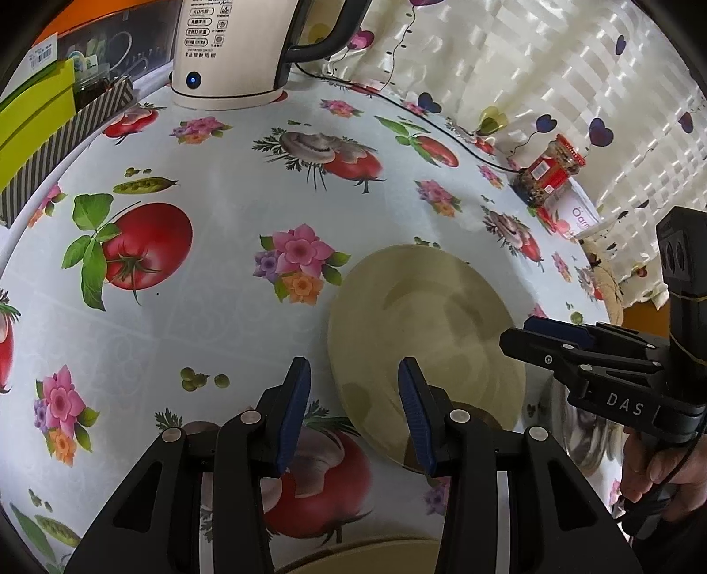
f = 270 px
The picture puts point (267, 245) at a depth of 16.1 cm.
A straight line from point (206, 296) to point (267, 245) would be 4.9 cm long.
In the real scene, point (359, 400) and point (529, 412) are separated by 16.2 cm, point to point.
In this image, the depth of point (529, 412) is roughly 17.7 cm.
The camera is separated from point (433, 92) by 34.6 cm.
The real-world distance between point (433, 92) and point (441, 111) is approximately 4.2 cm.
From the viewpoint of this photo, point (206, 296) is 13.4 cm away.
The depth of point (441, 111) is 37.8 cm.
